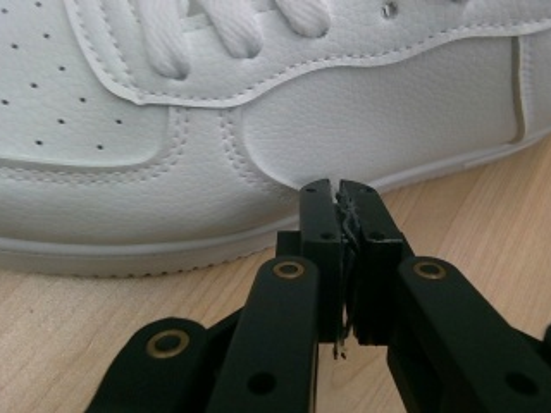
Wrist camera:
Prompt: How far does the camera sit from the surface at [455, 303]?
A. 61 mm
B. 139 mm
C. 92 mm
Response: A. 61 mm

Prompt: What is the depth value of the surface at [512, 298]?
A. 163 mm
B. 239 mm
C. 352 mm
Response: A. 163 mm

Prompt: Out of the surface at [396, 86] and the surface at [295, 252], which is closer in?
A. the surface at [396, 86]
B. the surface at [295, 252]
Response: B. the surface at [295, 252]

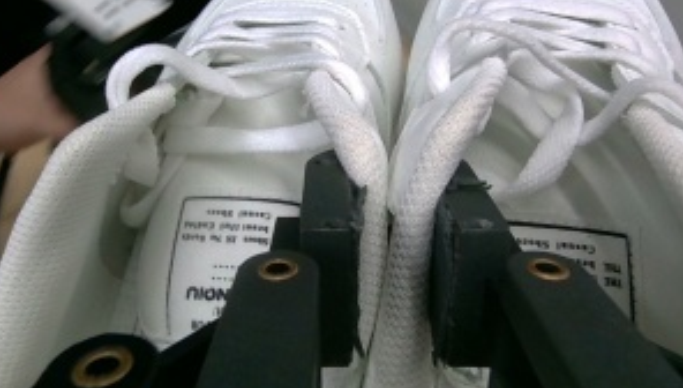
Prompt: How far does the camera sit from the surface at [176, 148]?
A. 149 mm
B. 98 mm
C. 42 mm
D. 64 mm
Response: A. 149 mm

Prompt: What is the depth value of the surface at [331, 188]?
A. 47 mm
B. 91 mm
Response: B. 91 mm

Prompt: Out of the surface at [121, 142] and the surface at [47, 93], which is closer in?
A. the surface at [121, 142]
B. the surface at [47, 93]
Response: A. the surface at [121, 142]

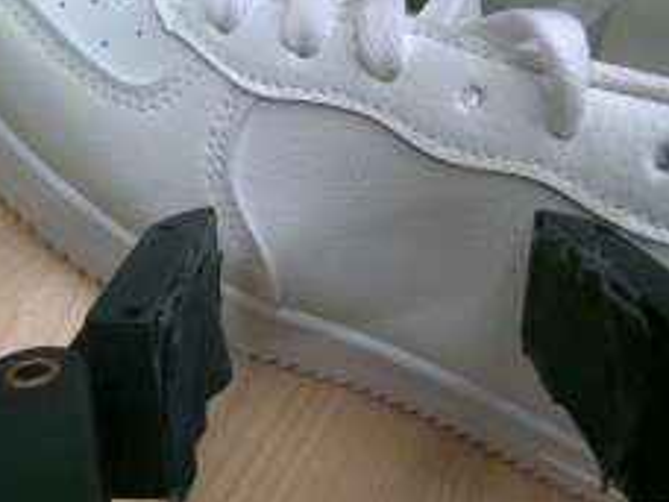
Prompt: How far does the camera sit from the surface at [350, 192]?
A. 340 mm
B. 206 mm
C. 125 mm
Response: C. 125 mm

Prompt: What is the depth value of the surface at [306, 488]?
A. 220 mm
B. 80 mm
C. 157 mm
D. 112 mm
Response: C. 157 mm

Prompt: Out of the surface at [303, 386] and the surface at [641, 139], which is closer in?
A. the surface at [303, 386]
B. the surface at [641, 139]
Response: B. the surface at [641, 139]

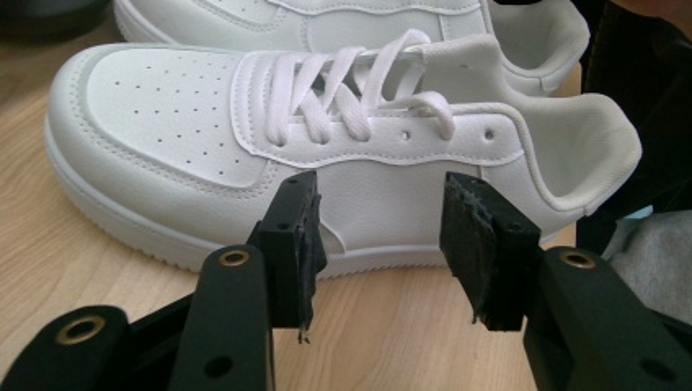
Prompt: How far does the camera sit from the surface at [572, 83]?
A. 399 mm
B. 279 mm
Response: A. 399 mm

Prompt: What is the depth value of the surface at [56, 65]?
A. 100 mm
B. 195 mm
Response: B. 195 mm

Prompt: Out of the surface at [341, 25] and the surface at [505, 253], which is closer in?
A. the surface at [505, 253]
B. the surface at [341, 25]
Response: A. the surface at [505, 253]

